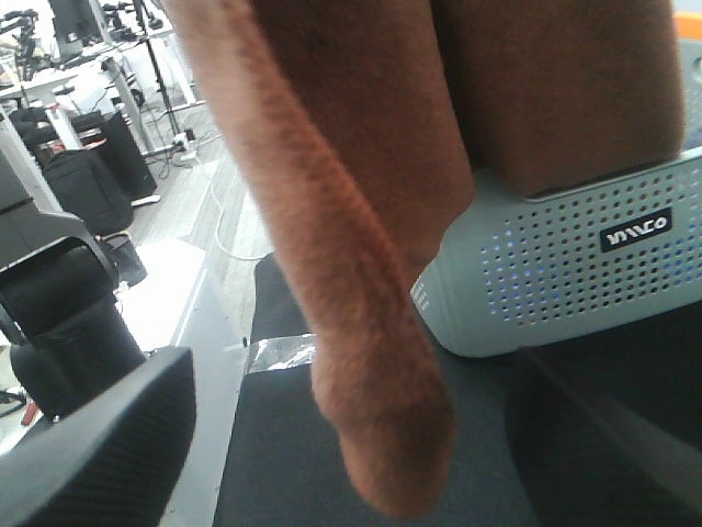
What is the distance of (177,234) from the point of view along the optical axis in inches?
89.30

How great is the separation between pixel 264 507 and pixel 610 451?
38.6 cm

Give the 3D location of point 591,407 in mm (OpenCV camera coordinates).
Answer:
(39, 27, 91)

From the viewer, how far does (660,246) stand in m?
0.413

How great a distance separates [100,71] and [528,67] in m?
3.431

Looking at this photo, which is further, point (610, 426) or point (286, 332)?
point (286, 332)

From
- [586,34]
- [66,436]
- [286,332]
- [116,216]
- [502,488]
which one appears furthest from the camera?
[116,216]

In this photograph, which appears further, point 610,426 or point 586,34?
point 586,34

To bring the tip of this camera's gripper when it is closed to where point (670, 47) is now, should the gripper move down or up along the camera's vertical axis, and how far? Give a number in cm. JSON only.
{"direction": "up", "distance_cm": 13.6}

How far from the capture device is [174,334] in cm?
104.3

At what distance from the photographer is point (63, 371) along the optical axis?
1.671 ft

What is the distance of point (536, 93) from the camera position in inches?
11.57

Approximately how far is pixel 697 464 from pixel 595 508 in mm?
18

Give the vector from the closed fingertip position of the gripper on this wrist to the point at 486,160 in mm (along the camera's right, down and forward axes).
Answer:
(85, -84, 226)

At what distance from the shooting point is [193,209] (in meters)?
2.450

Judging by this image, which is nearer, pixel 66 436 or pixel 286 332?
pixel 66 436

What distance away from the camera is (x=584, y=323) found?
1.481ft

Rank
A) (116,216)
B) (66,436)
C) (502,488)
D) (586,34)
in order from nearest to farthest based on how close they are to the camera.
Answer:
(66,436)
(586,34)
(502,488)
(116,216)

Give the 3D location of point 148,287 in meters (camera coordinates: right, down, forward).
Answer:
(-0.451, 0.094, 1.228)

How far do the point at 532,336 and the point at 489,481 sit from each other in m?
0.125

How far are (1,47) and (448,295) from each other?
130.43 inches

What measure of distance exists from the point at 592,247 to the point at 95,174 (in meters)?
2.539

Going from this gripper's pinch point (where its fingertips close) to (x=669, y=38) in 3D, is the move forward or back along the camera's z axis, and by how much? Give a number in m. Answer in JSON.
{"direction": "forward", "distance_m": 0.171}

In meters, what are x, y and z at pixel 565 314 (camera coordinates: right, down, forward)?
(0.172, 0.056, 0.444)

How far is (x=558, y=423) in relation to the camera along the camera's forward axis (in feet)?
0.318

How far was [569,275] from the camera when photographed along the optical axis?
1.380 feet

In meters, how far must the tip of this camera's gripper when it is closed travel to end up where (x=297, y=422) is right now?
0.379
